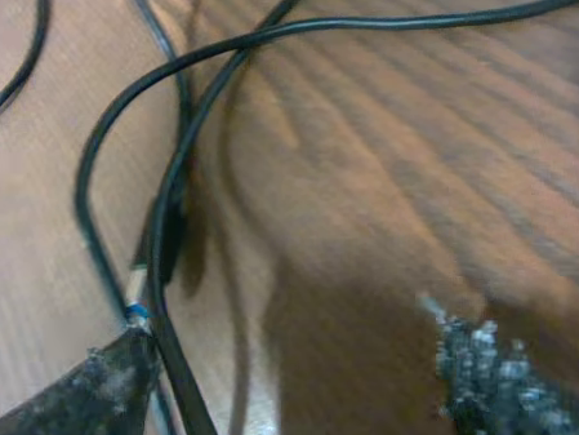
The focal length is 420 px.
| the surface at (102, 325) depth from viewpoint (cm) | 15.1 |
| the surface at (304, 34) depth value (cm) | 16.7 |
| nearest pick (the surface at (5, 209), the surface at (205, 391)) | surface at (205, 391) |
